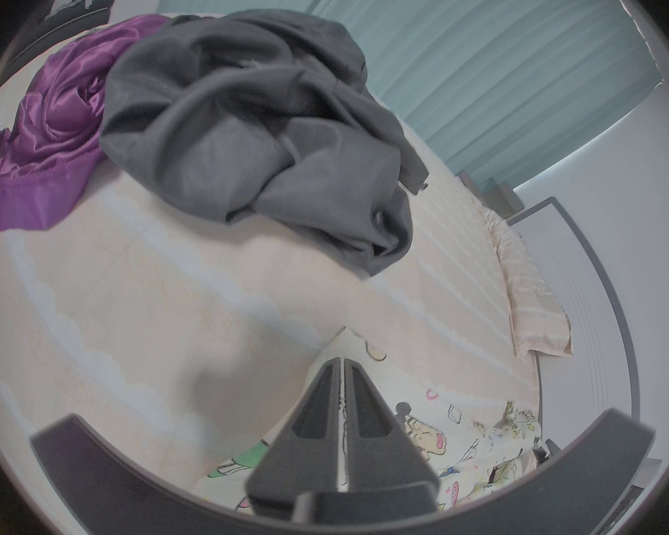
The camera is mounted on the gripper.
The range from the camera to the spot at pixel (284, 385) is 0.10 meters.
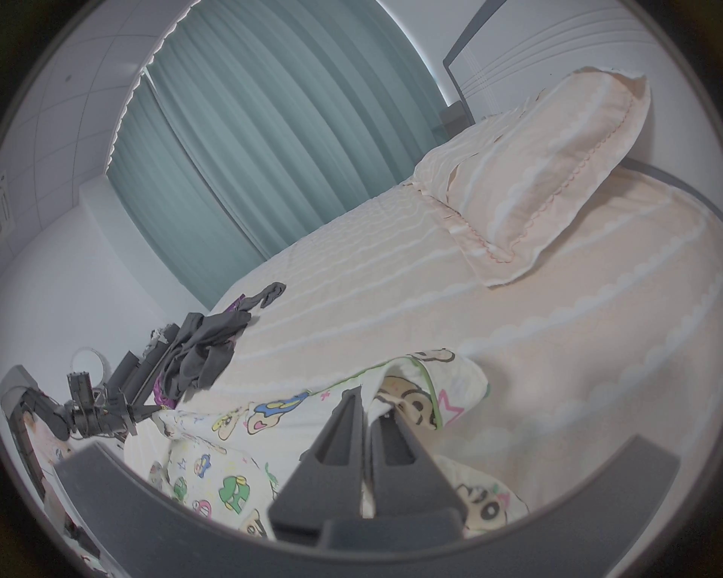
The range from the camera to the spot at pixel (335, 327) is 0.27 meters.
